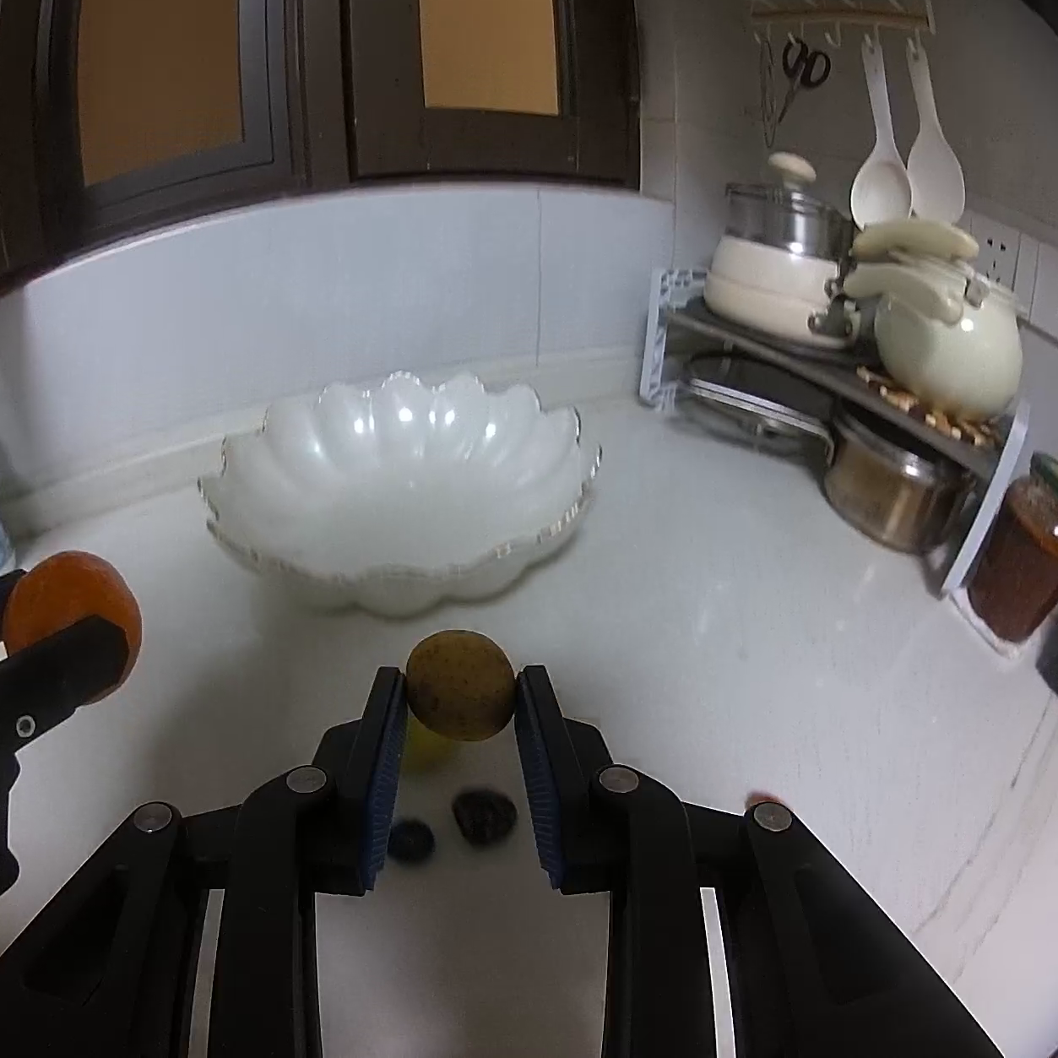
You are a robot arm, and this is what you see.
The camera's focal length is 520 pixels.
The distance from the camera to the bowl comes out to 16 inches.
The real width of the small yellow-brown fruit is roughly 1 inch.
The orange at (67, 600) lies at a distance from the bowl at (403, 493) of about 13 inches.
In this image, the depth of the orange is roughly 4 inches.
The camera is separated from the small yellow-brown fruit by 4 inches.
